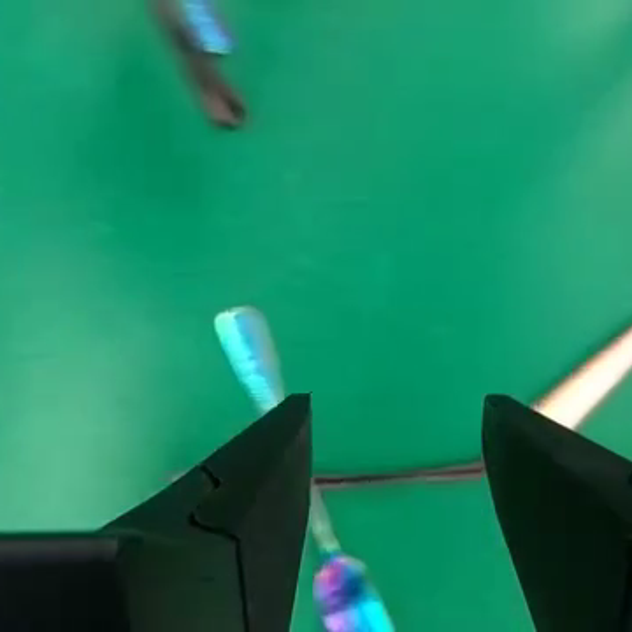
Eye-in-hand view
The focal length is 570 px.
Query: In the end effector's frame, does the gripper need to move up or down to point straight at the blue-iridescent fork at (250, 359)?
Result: down
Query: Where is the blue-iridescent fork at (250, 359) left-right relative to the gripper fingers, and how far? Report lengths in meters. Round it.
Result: 0.06 left
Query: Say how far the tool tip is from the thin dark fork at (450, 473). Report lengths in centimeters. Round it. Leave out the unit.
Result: 18
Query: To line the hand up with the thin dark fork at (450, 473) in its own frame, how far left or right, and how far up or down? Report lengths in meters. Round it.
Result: 0.04 right, 0.11 down
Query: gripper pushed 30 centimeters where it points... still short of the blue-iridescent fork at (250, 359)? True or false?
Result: false
